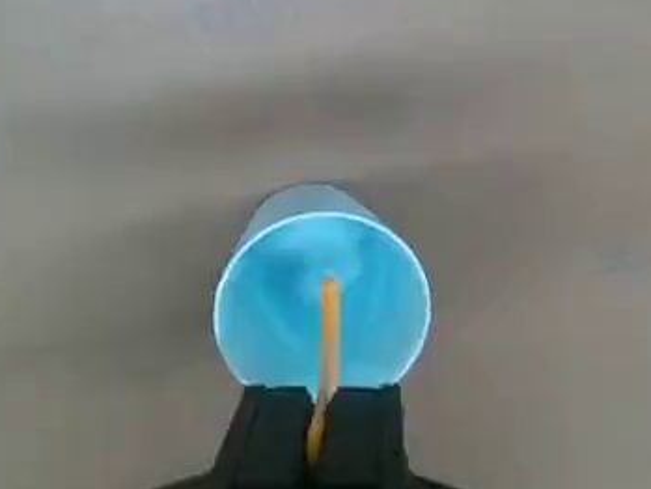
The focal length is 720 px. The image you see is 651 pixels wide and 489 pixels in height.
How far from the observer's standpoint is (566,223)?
1.109ft

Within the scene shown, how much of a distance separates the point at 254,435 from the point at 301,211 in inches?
5.15

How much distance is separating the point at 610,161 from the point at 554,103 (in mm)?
41

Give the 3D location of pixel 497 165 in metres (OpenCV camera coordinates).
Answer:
(0.079, -0.037, 0.326)

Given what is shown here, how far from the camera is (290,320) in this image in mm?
315

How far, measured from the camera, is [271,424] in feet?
0.431

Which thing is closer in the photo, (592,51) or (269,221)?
(269,221)

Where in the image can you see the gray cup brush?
(323, 361)

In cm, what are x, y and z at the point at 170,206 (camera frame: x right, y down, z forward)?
(-6.7, -1.7, 31.8)

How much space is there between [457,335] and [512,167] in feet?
0.282

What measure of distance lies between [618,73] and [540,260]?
9.4 cm

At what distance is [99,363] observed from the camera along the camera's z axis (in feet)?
1.112

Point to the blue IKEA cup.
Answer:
[321, 299]

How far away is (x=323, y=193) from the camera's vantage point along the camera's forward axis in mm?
299

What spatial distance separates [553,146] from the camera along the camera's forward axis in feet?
1.068

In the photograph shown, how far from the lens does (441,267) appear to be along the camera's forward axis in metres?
0.339

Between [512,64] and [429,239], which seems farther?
[429,239]

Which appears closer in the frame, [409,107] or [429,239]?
[409,107]

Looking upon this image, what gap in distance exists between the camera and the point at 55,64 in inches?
11.65
